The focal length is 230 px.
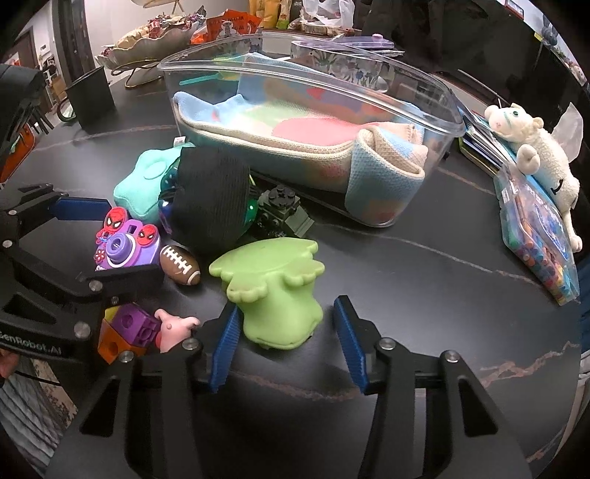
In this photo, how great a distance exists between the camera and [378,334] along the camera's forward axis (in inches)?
3.24

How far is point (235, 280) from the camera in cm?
9.6

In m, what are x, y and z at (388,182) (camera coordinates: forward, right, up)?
(0.112, 0.054, 0.031)

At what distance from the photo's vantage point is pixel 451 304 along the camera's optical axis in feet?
0.413

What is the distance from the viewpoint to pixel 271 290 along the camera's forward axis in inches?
3.75

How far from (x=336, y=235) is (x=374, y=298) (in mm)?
50

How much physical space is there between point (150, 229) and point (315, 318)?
0.372 feet

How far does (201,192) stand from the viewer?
0.336 feet

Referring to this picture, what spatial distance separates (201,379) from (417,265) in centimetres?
14.6

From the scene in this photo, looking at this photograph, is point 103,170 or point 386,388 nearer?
point 386,388

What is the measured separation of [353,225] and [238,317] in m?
0.100

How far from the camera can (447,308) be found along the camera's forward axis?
0.408 feet

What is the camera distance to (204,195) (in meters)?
0.103

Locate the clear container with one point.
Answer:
(424, 88)

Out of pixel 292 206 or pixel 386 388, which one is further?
pixel 292 206

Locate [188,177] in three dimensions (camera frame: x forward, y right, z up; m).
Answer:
(0.101, -0.050, 0.031)

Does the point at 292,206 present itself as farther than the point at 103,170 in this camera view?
No

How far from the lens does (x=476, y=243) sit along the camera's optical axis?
0.504 ft
